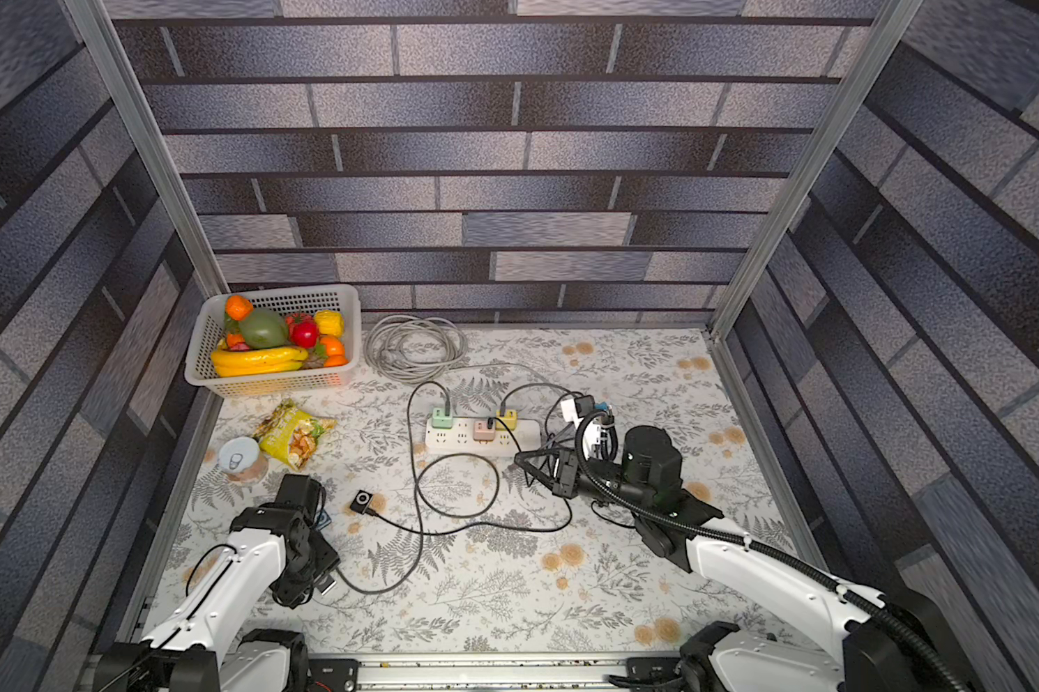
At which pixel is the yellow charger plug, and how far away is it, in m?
(510, 417), 0.983 m
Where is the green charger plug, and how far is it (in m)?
(440, 421), 0.989 m
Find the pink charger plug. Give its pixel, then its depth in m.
(483, 435), 0.987 m
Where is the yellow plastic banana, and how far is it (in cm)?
(230, 362), 106.5 cm
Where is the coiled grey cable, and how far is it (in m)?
(411, 350), 1.194 m
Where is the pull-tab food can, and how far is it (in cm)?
(241, 460), 93.9 cm
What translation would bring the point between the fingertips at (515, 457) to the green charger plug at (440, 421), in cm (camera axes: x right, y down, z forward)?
-12.0, -3.5, 21.8
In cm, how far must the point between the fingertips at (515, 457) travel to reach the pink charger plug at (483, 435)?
21.8
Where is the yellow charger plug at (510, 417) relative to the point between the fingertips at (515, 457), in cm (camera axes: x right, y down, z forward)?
1.7, -4.2, 21.2
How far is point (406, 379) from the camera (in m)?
1.121
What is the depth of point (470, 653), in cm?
79.3
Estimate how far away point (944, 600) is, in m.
0.698
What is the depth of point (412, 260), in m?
1.133
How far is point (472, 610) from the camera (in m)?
0.825
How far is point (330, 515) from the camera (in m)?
0.932
